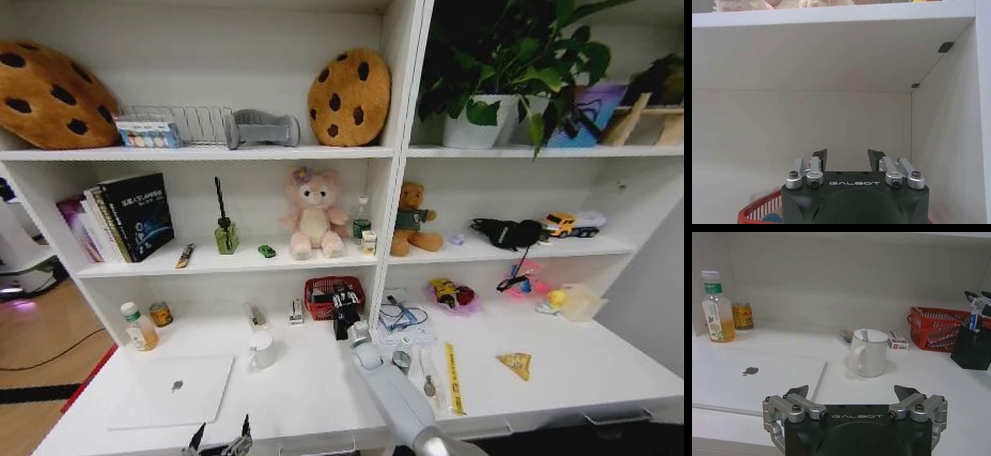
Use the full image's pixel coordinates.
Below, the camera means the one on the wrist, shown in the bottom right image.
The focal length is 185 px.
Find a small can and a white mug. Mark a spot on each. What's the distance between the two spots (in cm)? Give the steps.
Small can: at (741, 316), depth ≈ 64.5 cm
White mug: at (869, 353), depth ≈ 42.3 cm
Offset across the image ≈ 43.6 cm
Depth offset = 64.5 - 42.3 = 22.2 cm
Distance = √(offset across the image² + depth offset²) = √(43.6² + 22.2²) = 48.9 cm
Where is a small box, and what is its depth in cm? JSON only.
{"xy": [897, 341], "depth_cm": 62.5}
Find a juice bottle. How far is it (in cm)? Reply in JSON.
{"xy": [713, 309], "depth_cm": 51.7}
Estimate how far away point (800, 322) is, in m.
0.793
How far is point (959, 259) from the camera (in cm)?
65.4
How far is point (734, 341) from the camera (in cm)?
58.0
